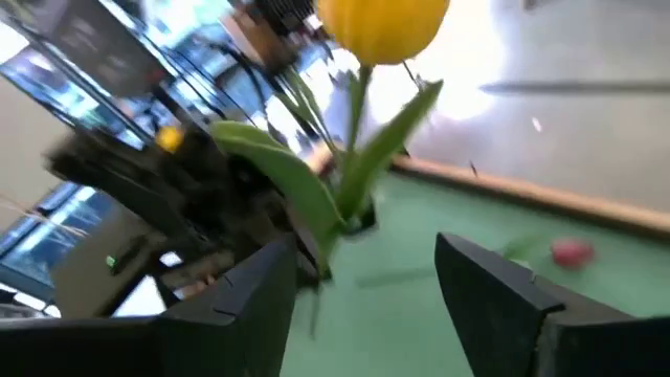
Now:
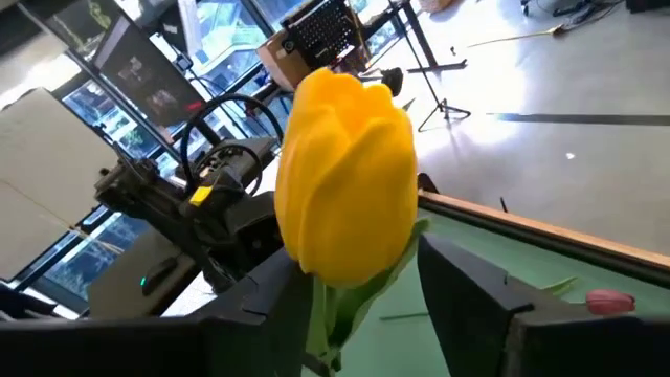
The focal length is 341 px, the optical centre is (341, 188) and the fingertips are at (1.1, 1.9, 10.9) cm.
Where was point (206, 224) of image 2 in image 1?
[176, 177]
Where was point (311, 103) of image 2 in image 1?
out of view
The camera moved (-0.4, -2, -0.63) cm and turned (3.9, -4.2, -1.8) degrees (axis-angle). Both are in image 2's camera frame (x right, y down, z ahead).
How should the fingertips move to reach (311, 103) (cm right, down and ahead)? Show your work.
Match in image 1: out of view, so can't triangulate
Depth ≈ 9.1 cm
Right of the camera = (x − centre x) × depth ÷ focal length = (311 − 341) × 9.1 ÷ 341 = -0.8 cm
Down from the camera = (y − centre y) × depth ÷ focal length = (103 − 188) × 9.1 ÷ 341 = -2.3 cm
Offset = (right, down, depth) − fingertips = (-0.8, -2.3, 9.1) − (1.1, 1.9, 10.9) = (-1.9, -4.2, -1.8) cm
Between the fingers? no
